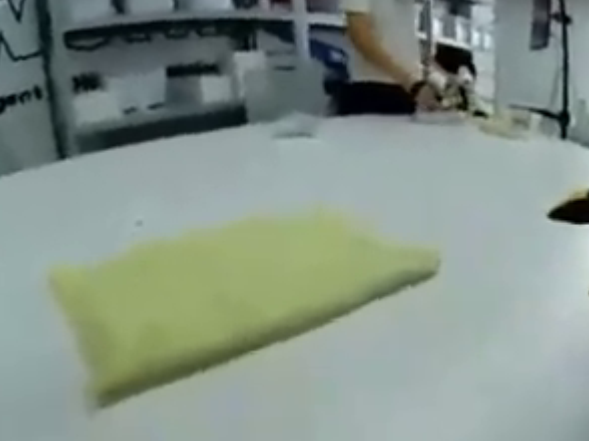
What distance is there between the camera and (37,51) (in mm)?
2141

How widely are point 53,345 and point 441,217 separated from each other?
534mm

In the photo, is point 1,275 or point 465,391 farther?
point 1,275

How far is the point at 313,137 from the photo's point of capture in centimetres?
115.9

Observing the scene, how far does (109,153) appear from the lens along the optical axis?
3.383 feet

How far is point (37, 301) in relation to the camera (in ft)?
1.21

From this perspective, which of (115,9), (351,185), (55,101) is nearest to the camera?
(351,185)

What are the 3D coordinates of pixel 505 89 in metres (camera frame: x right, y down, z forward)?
(2.633, -1.645, 4.582)

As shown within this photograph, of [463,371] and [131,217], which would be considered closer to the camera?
[463,371]

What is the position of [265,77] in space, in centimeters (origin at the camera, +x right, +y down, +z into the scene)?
(-13.2, -80.6, 230.8)

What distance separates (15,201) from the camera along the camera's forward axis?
691 millimetres

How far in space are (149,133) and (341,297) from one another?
8.336ft

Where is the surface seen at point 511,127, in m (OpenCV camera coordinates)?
(0.920, -0.409, 1.589)

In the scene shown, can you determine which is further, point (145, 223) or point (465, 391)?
point (145, 223)

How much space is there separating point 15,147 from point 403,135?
7.315ft

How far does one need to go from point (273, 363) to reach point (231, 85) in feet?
8.02

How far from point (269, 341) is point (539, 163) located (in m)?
1.08

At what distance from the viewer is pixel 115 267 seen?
435mm

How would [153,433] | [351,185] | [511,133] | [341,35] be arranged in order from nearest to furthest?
1. [153,433]
2. [351,185]
3. [511,133]
4. [341,35]

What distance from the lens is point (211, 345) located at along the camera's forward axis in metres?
0.31

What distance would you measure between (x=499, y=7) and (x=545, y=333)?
18.291 ft

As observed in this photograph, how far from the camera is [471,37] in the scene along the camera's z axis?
156.87 inches

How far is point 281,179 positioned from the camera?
75.7 centimetres
